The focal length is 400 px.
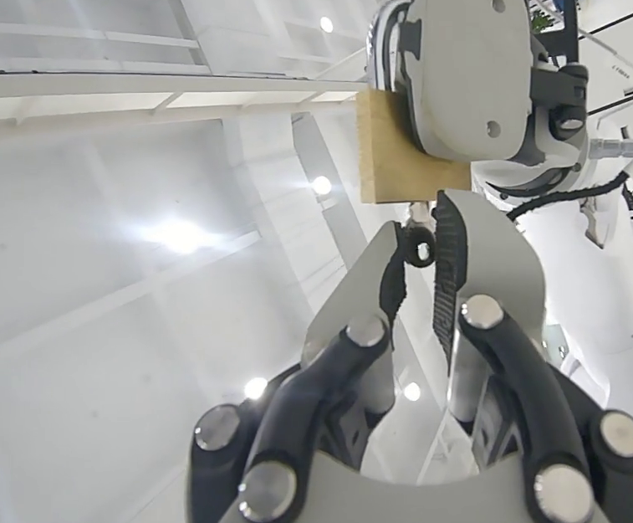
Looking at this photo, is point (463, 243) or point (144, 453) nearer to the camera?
point (463, 243)

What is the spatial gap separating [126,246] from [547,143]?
3.434 metres

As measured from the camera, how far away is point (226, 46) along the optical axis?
12.950ft

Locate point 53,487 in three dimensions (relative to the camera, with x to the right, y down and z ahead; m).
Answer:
(-1.520, 1.313, 2.650)

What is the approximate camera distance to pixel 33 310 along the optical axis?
2794mm

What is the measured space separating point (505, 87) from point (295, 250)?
4.063 m

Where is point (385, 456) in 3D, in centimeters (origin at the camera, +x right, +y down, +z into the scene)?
(78.6, 215.2, 451.6)

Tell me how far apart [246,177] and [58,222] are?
1.521 meters

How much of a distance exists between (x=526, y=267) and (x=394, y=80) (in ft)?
0.226

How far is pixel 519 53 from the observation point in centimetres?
11.3

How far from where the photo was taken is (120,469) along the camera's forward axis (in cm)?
296.3

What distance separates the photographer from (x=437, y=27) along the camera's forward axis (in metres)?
0.105

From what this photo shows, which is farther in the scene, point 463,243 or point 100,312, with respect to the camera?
point 100,312

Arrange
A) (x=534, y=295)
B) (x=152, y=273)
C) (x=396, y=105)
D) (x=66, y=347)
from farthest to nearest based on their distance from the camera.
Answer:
(x=152, y=273), (x=66, y=347), (x=396, y=105), (x=534, y=295)

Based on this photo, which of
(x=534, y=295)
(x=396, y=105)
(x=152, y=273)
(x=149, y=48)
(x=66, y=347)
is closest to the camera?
(x=534, y=295)

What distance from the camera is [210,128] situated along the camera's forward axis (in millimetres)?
3802

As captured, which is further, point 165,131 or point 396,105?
point 165,131

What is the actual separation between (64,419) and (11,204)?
1.379 metres

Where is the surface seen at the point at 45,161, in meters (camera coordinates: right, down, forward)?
(-1.828, -0.681, 2.979)

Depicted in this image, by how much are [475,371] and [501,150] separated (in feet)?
0.246

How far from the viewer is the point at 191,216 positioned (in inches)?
141.47

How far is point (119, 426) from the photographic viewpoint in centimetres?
301.8

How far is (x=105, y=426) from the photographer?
9.686 ft
